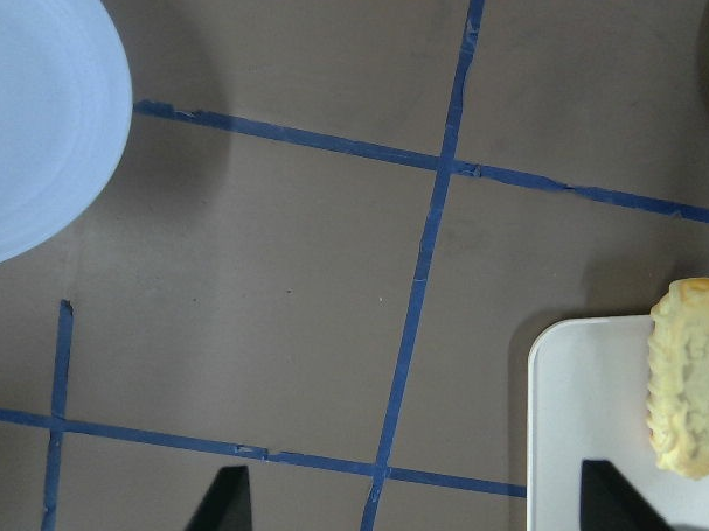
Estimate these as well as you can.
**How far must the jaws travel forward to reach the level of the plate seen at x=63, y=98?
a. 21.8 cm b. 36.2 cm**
a

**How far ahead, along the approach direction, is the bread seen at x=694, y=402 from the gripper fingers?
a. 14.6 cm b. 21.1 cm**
b

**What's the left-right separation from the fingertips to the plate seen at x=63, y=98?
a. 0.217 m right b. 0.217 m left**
b

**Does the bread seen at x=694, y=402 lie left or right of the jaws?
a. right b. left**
a

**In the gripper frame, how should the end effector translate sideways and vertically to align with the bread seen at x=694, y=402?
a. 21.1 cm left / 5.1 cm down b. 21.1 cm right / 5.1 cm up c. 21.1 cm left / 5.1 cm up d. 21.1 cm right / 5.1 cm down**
d

